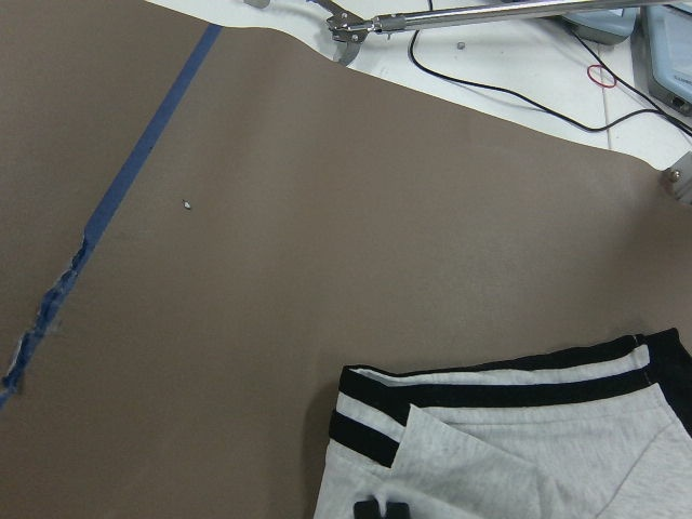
Is the spot at pixel x=140, y=226 nearer than 40 cm to the camera or not?
a) No b) Yes
b
Depth to the spot at pixel x=17, y=89, please.
a) 30.4 cm b) 16.4 cm
a
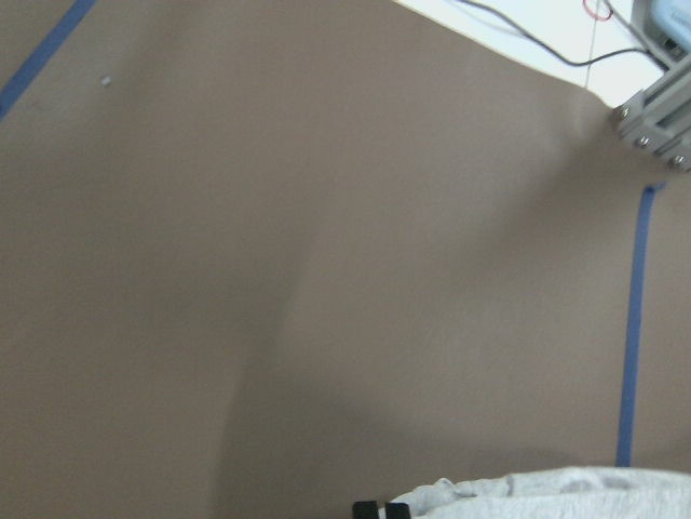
Is the spot at pixel x=19, y=21 nearer than 20 cm to the camera or not?
a) No b) Yes
a
Depth to the spot at pixel x=303, y=24, please.
a) 34.2 cm b) 50.9 cm c) 75.7 cm d) 23.0 cm
a
